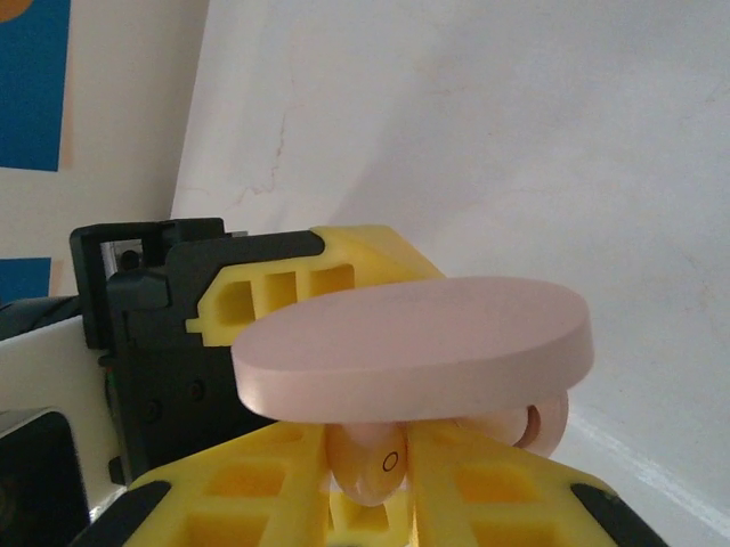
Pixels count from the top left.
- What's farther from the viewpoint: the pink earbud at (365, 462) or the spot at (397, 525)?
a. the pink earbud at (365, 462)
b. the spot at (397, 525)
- b. the spot at (397, 525)
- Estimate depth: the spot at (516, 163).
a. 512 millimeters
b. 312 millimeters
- b. 312 millimeters
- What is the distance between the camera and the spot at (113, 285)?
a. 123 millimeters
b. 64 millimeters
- a. 123 millimeters
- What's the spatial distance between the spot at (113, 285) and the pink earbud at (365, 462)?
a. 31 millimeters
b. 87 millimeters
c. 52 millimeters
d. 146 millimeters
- b. 87 millimeters
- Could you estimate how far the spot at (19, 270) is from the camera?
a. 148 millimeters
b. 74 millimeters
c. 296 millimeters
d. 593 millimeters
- d. 593 millimeters
